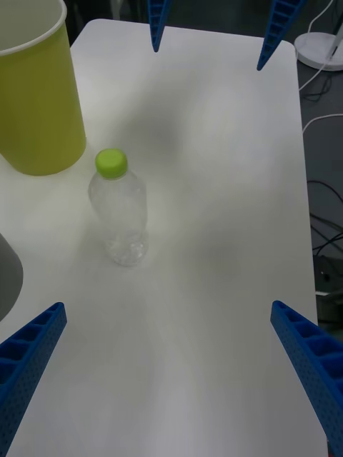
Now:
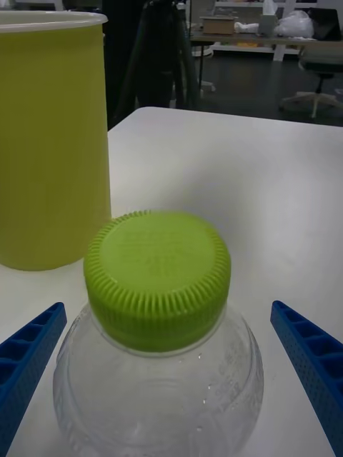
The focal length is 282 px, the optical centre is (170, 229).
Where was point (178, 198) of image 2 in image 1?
[130, 117]
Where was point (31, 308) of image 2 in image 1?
[50, 196]
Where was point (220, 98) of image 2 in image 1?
out of view
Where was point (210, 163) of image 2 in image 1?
[154, 83]
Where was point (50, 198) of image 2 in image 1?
[50, 130]
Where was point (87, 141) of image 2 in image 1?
[66, 92]
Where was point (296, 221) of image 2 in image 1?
[209, 129]
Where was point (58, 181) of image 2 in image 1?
[54, 120]
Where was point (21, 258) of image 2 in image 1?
[35, 168]
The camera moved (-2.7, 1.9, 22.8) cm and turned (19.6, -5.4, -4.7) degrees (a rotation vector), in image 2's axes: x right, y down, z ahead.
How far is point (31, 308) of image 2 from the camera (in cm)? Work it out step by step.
Same point in image 1: (50, 196)
Lens distortion: small
Without the rotation = (50, 196) rotated by (-19.6, 5.4, 4.7) degrees = (78, 285)
Parallax in x = 78 − 31 = 47 px
Pixels from centre = 78 − 170 = -92 px
Depth = (focal length × move right − pixels from centre × move ahead) / parallax = (282 × (-2.7) − (-92) × 22.8) / 47 = (-761.4 − (-2097.6)) / 47 = 1336.2 / 47 = 28.4 cm
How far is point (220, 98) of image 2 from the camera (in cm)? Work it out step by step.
Same point in image 1: out of view, so can't triangulate
Estimated depth ≈ 343.4 cm
